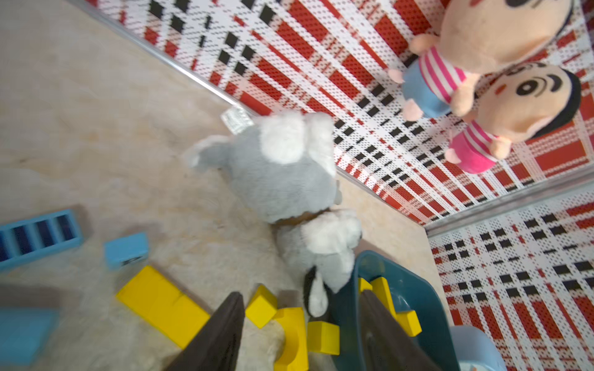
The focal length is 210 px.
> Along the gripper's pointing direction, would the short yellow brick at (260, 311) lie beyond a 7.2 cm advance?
Yes
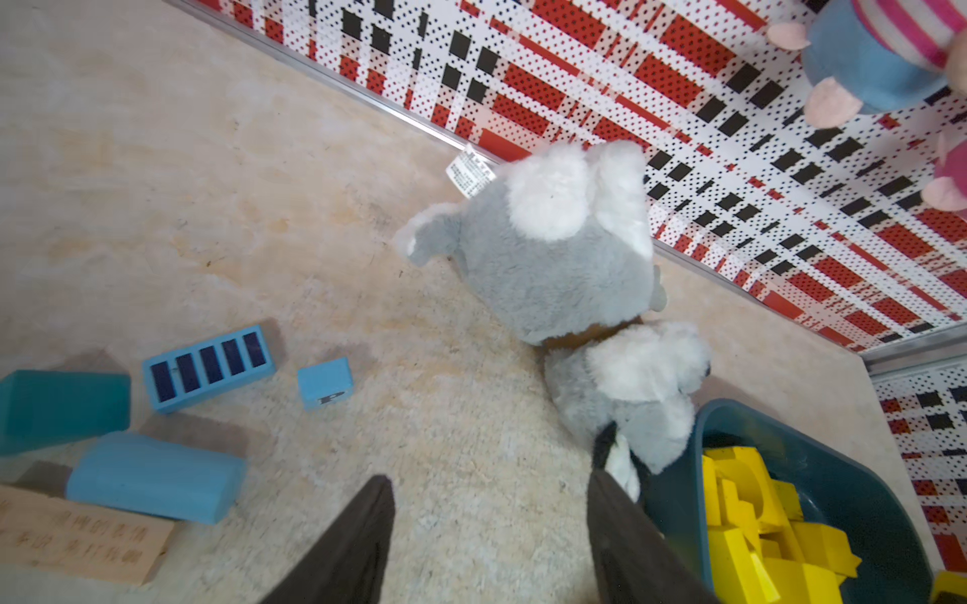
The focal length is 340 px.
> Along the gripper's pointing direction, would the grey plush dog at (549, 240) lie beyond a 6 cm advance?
Yes
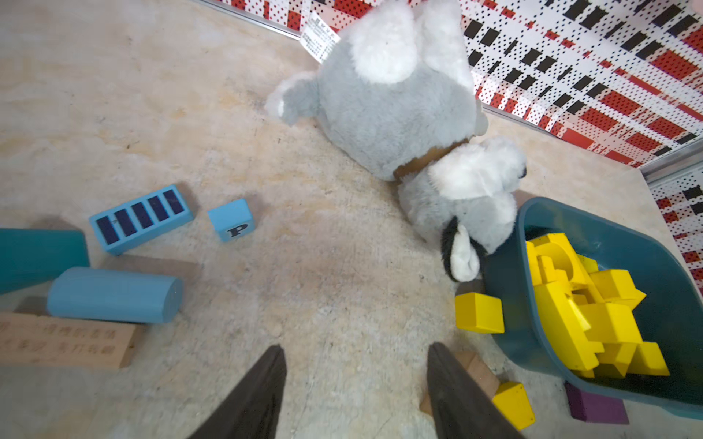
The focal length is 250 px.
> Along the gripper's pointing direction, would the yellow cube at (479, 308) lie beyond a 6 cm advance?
Yes
